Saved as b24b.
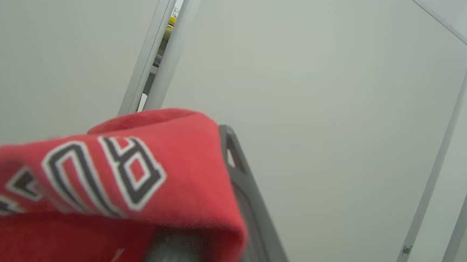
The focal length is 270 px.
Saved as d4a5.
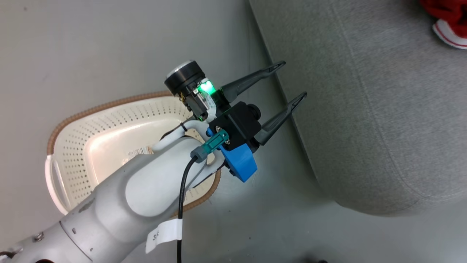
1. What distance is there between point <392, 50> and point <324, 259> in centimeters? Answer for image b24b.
around 67.5 centimeters
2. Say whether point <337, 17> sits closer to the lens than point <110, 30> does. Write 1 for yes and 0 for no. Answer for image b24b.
0
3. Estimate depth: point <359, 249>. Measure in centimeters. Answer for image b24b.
around 91.1 centimeters
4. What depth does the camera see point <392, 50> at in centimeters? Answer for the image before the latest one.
around 78.7 centimeters
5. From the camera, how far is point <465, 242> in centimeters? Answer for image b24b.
around 84.6 centimeters
